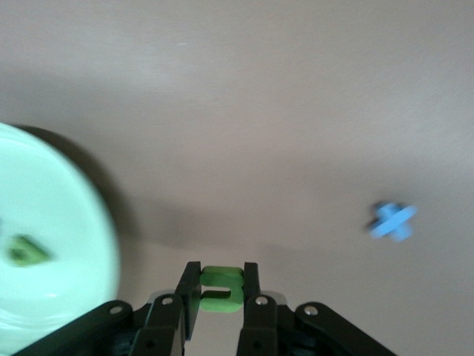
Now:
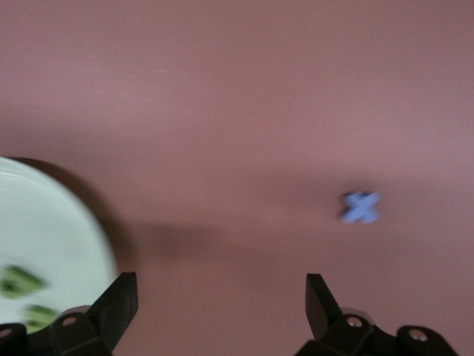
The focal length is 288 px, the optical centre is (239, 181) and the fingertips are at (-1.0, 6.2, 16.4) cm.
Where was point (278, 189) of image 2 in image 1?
[301, 188]
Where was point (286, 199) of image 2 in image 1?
[309, 200]
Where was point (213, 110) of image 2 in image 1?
[236, 92]
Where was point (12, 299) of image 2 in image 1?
[21, 267]
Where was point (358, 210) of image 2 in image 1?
[389, 224]
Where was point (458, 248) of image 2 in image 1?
out of view
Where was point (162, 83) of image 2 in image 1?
[182, 58]
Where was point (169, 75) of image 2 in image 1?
[190, 49]
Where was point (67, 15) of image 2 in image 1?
out of view
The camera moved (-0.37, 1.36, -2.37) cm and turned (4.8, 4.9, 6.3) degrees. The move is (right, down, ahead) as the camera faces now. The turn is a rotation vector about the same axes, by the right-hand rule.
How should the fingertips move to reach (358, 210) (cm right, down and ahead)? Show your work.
In image 1: (389, 224)
Lens distortion: small
Without the rotation = (389, 224) rotated by (-4.8, -4.9, -6.3) degrees = (366, 232)
Parallax in y = 232 - 210 = 22 px
Pixels from centre = 232 - 181 = 51 px
Depth = (focal length * move down - pixels from centre * move ahead) / parallax = (288 * 1.36 - 51 * (-2.37)) / 22 = (391.68 - (-120.87)) / 22 = 512.55 / 22 = 23.3 cm
Right of the camera = (x - centre x) * depth / focal length = (358 - 239) * 23.3 / 288 = 9.6 cm
Down from the camera = (y - centre y) * depth / focal length = (210 - 181) * 23.3 / 288 = 2.3 cm
From the fingertips = (right, down, depth) - fingertips = (9.6, 2.3, 23.3) - (-1.0, 6.2, 16.4) = (10.6, -3.9, 6.9) cm
Is that point where the fingertips would close? no
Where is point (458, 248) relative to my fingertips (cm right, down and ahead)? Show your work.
In image 1: out of view, so can't triangulate
Depth by eye ~ 25.2 cm
Right of the camera ~ 19.4 cm
Down from the camera ~ 5.9 cm
From the fingertips = (right, down, depth) - fingertips = (19.4, 5.9, 25.2) - (-1.0, 6.2, 16.4) = (20.4, -0.3, 8.8) cm
Is that point where the fingertips would close? no
